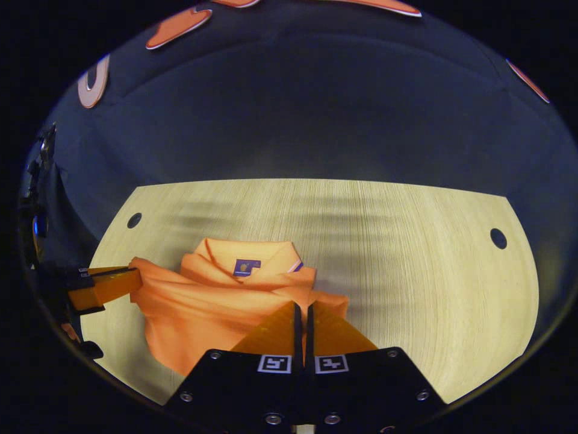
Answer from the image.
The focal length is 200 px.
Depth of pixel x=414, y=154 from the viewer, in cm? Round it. roughly 28 centimetres
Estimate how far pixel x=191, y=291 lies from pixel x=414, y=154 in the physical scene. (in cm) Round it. roughly 42 centimetres
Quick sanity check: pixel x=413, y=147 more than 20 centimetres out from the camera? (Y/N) Y
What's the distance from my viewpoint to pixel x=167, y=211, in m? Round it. roughly 0.37 metres
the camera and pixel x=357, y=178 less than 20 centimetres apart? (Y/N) N
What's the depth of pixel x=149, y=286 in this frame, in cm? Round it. roughly 19 centimetres
